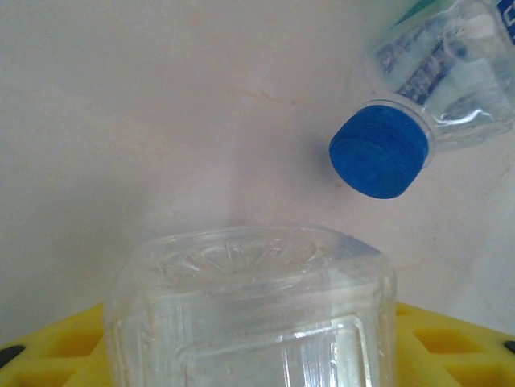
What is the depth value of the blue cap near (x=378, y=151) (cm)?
10.4 cm
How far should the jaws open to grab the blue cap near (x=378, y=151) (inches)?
1.2 in
